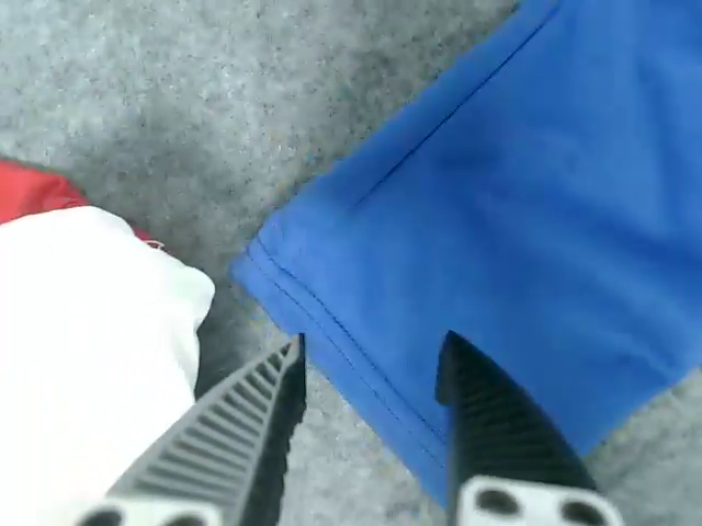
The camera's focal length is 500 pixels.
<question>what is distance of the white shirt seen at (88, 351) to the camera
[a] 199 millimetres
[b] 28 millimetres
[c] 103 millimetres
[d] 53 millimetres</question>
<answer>[a]</answer>
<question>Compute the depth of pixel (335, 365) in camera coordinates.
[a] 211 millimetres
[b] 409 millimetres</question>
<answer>[a]</answer>
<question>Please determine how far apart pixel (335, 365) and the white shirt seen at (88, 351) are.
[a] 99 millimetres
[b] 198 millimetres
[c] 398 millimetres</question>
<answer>[a]</answer>
